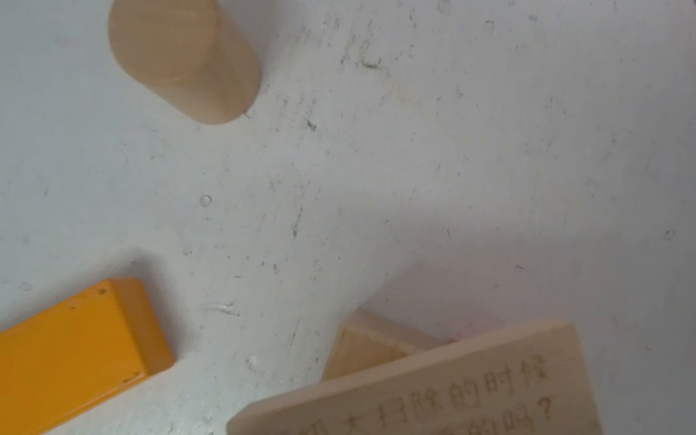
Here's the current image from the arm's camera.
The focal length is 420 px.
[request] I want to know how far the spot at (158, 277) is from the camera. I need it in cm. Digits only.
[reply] 13.9
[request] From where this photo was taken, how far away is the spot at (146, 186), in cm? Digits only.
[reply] 14.2
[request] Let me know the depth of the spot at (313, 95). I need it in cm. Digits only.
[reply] 13.8
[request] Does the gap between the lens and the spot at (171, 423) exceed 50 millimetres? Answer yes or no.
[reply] Yes
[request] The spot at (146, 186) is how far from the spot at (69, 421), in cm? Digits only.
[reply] 7.0
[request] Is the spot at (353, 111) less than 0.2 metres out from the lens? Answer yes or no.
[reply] Yes
